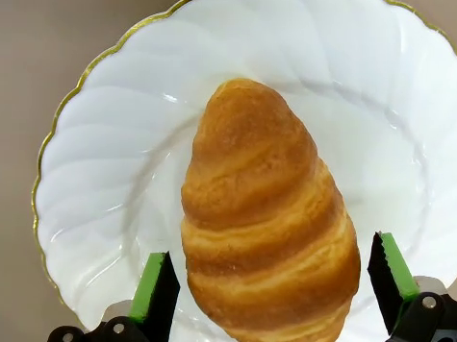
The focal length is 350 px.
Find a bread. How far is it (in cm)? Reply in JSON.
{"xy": [266, 207], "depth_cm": 10.9}
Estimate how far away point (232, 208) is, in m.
0.110
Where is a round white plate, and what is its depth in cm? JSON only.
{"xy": [396, 92], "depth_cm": 12.7}
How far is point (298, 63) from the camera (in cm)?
11.8
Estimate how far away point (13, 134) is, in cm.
12.5
